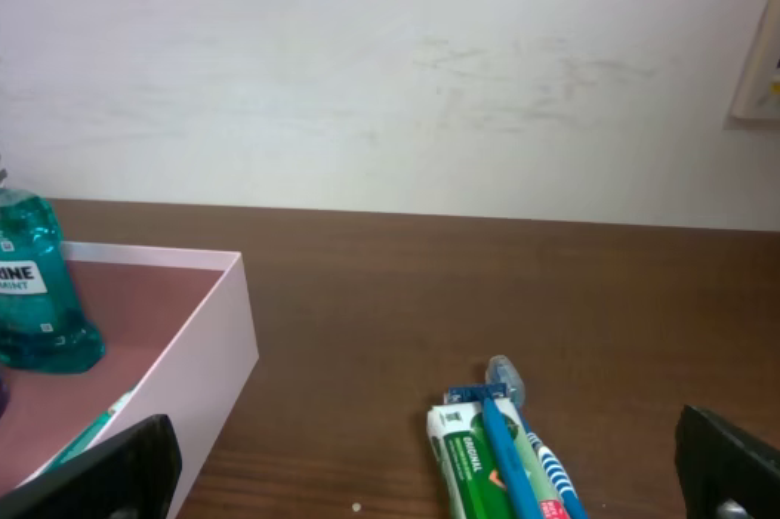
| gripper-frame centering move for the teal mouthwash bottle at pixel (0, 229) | left: 25 cm, down: 3 cm |
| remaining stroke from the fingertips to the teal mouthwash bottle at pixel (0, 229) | 19 cm |
